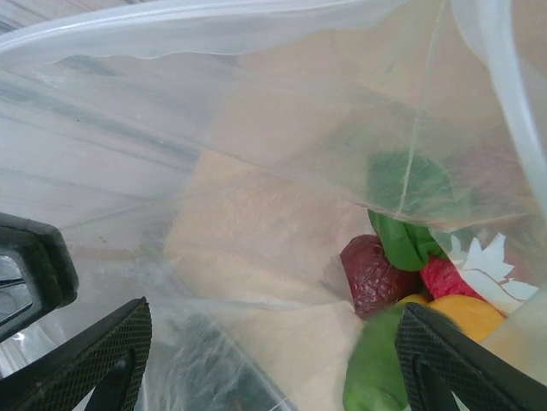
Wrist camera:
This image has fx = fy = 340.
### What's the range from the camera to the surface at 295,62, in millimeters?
Estimated at 414 mm.

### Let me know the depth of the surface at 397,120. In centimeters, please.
35.8 cm, roughly.

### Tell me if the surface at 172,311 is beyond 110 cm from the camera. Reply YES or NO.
NO

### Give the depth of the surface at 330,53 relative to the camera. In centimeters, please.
That's 39.8 cm.

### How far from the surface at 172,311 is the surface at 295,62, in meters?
Looks like 0.362 m.

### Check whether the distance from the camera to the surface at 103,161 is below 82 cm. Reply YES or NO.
YES

